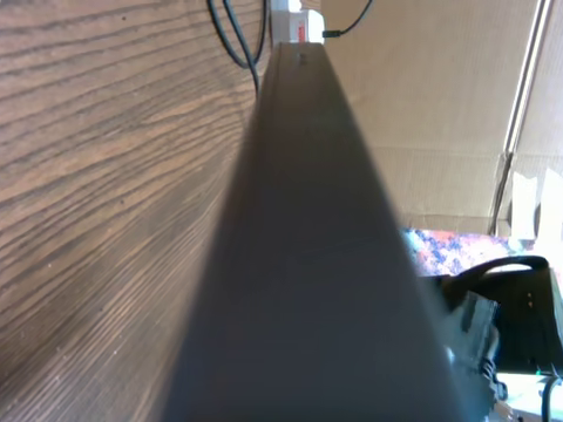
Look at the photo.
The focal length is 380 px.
Roughly how far is the spot at pixel <0, 48> from the spot at pixel <556, 219> in the actual scene (metres)?

1.054 metres

Next, the distance between the spot at pixel <202, 170> and the spot at pixel <495, 83>. Use metres.

0.732 metres

What distance separates the spot at pixel <561, 191> from the spot at pixel <148, 337> (metres)?

0.946 metres

Depth estimate for the spot at pixel <0, 48>, please. Use metres.

0.144 metres

Give me the range from the camera to the spot at pixel <202, 170>. Use metres.

0.312 metres

Is the spot at pixel <556, 219> nearer to the point the photo was taken from than the spot at pixel <148, 337>? Reply YES or NO.

NO

quick q: the spot at pixel <197, 80> under 0.16 metres from the cam? Reply YES or NO.

NO

How far into the scene is the spot at pixel <495, 83>, counting from the camera (metres)?

0.776 metres

